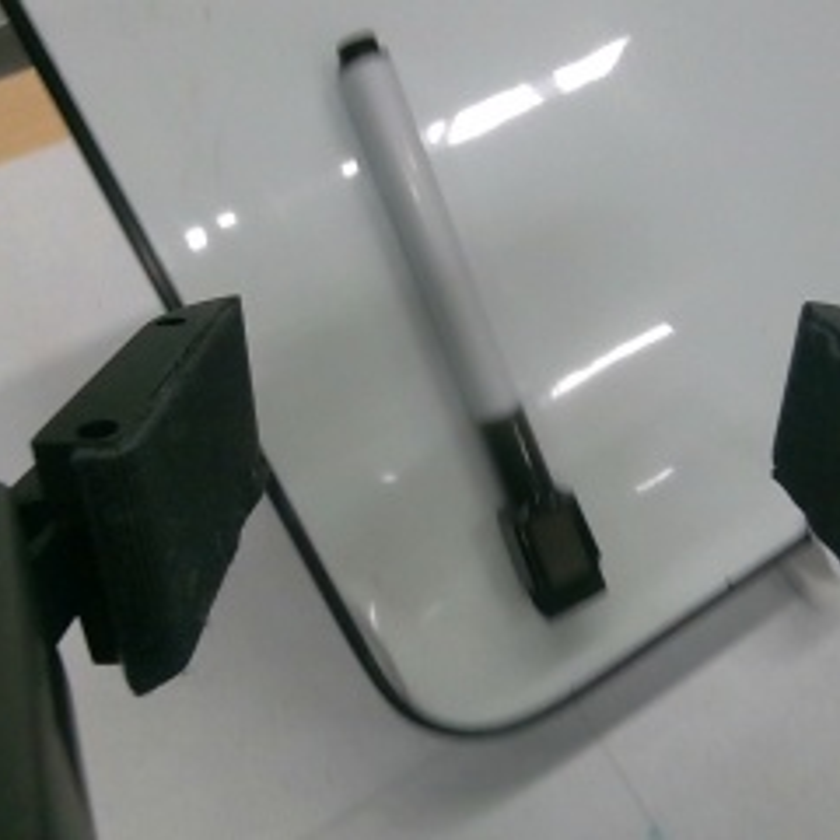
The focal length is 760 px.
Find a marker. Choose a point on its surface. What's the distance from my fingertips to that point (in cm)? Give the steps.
Where the fingertips would meet: at (506, 387), depth ≈ 10.8 cm
Marker: at (540, 519), depth ≈ 15.6 cm
Forward = object depth - fingertip depth = 15.6 - 10.8 = 4.8 cm
Right of the fingertips ≈ 0.9 cm
Down from the fingertips ≈ 2.5 cm
Straight-line distance = sqrt(forward^2 + right^2 + down^2) = sqrt(4.8^2 + 0.9^2 + 2.5^2) = 5.5 cm
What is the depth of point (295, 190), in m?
0.143
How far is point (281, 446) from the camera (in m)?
0.147
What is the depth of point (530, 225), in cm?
15.9
